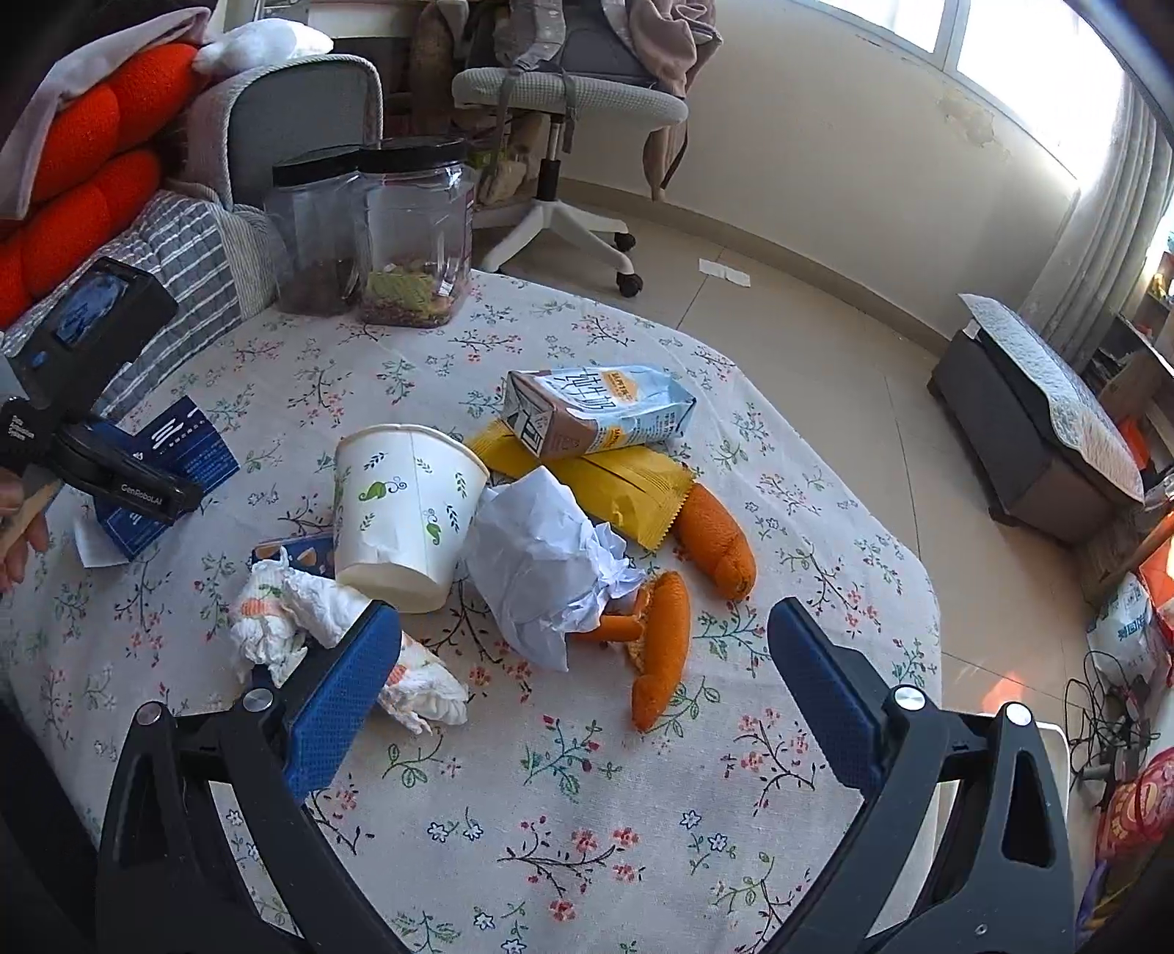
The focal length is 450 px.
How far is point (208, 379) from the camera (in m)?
0.280
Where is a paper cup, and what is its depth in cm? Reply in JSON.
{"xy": [404, 514], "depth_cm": 18.5}
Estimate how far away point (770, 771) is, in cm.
17.0
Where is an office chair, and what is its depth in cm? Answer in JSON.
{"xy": [558, 111], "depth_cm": 62.9}
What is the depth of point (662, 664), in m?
0.189
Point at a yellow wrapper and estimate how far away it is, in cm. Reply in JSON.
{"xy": [624, 485], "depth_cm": 25.4}
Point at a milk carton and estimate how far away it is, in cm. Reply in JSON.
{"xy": [595, 412], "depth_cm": 25.8}
